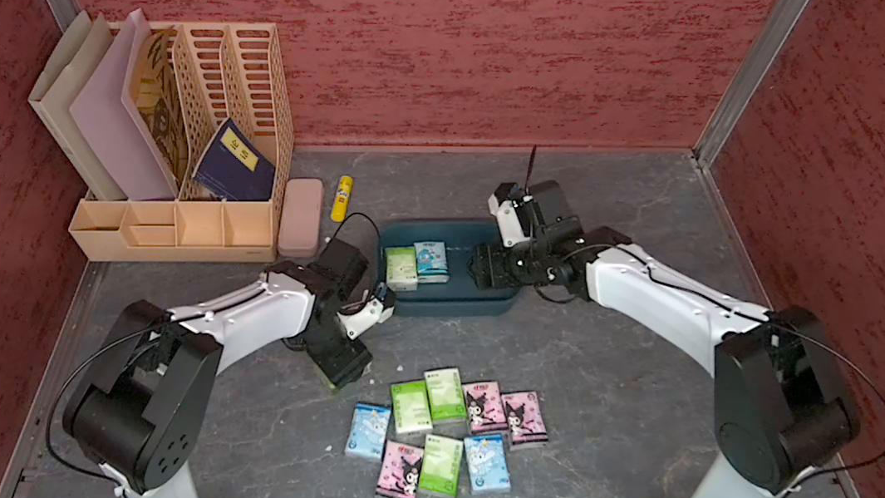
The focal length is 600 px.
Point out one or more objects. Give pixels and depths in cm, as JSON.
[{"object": "green tissue pack", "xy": [444, 387], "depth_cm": 89.1}, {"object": "green tissue pack", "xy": [411, 410], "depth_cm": 86.8}, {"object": "green tissue pack bottom", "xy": [441, 462], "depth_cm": 82.2}, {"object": "pink Kuromi pack", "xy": [523, 411], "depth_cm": 86.8}, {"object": "pink Kuromi pack bottom", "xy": [400, 465], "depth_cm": 81.8}, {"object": "gold patterned book", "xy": [159, 99], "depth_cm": 103.7}]
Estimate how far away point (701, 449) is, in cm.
86.4
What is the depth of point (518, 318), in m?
0.997
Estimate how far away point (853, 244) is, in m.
0.882
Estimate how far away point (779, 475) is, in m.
0.472
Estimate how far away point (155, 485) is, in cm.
48.6
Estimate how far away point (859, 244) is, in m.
0.868
